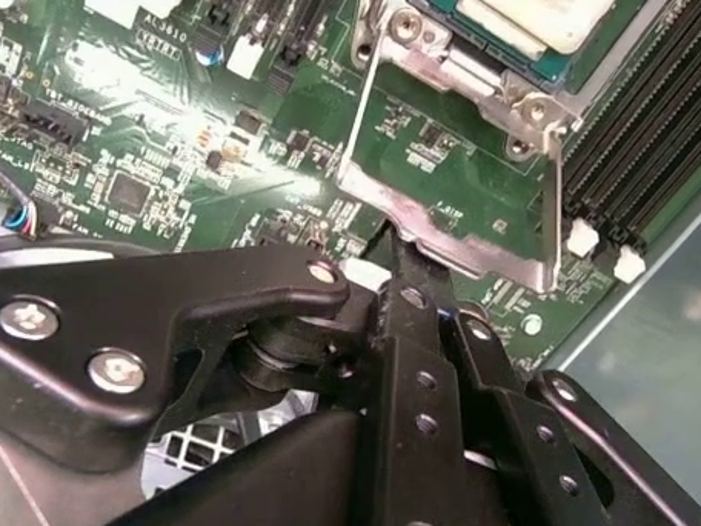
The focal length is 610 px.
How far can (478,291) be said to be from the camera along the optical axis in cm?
21.7

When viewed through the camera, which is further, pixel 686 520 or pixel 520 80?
pixel 520 80

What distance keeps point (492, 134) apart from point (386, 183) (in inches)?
1.42

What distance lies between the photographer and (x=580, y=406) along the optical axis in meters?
0.115

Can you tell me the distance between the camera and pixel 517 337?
0.749 ft

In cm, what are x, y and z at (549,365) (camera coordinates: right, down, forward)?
(7.7, 4.0, 23.2)

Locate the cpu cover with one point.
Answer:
(437, 223)

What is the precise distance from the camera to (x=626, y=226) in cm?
20.0

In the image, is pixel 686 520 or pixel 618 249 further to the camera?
pixel 618 249

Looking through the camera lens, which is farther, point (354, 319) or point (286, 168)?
point (286, 168)

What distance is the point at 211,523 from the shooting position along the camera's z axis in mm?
60

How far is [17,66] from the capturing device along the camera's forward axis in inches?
6.95

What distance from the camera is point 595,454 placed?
0.104m

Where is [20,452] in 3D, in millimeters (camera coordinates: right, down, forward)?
(-36, 21, 65)

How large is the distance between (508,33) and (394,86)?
0.114ft

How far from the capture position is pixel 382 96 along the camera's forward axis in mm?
183
